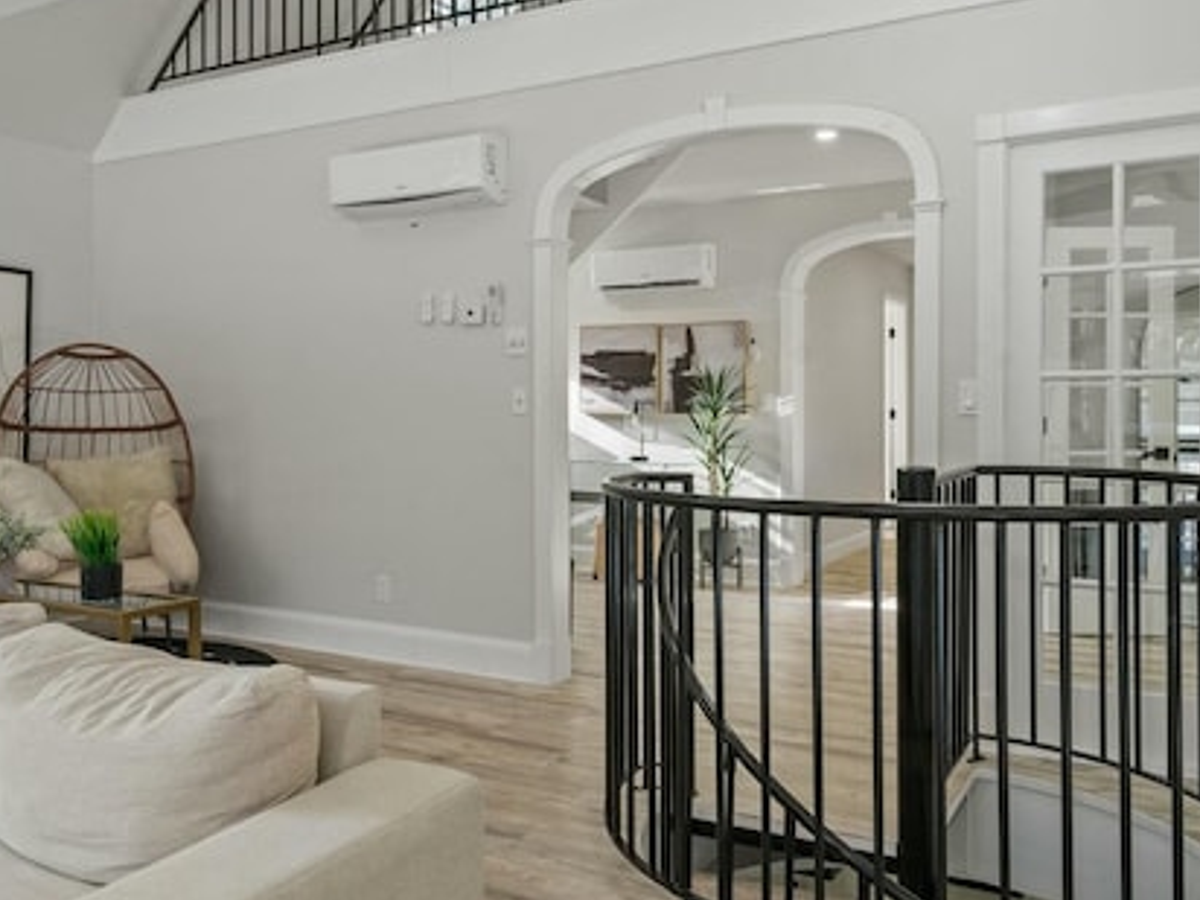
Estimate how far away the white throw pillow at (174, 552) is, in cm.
470.7
